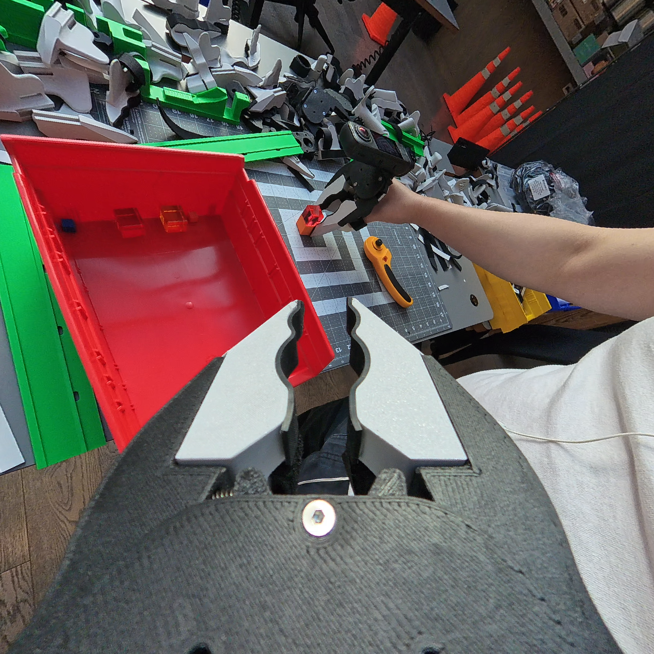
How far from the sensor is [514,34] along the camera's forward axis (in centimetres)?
303.7

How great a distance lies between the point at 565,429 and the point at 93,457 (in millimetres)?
1151

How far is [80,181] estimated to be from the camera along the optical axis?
27.9cm

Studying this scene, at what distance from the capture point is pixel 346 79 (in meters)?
0.679

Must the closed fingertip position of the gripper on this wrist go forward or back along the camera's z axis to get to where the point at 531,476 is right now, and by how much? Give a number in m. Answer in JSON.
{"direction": "back", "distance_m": 0.092}

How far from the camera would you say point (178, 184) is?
336 millimetres

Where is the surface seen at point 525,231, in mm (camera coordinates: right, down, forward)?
(277, -134, 383)

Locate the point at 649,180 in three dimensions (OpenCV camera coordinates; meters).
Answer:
(2.412, -1.096, 2.051)

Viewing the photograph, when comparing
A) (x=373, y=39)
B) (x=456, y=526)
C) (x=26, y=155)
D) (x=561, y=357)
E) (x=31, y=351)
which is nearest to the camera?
(x=456, y=526)

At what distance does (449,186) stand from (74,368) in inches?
42.62

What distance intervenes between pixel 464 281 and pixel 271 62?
0.691 meters

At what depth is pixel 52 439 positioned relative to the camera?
255mm

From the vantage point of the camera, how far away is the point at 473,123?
3.076m

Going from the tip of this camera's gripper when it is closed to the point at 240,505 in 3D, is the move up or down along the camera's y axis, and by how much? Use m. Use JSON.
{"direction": "down", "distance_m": 0.048}

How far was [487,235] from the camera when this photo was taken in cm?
41.0

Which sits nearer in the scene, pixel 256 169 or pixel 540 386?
pixel 540 386

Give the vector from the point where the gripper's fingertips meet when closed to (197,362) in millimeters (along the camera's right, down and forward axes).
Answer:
(-159, 58, 185)

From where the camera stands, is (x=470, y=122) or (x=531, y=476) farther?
(x=470, y=122)

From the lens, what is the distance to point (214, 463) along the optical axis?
0.208 ft

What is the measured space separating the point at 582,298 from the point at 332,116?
586 millimetres

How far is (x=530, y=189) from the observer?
128.9 cm

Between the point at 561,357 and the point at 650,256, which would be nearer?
the point at 650,256

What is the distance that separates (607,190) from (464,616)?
334.9 cm

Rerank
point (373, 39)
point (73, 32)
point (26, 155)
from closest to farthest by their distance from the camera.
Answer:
1. point (26, 155)
2. point (73, 32)
3. point (373, 39)

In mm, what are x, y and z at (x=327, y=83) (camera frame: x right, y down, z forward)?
(2, -600, 676)

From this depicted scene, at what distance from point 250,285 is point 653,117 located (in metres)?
3.292

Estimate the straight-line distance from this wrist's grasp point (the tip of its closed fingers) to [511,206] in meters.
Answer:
1.487
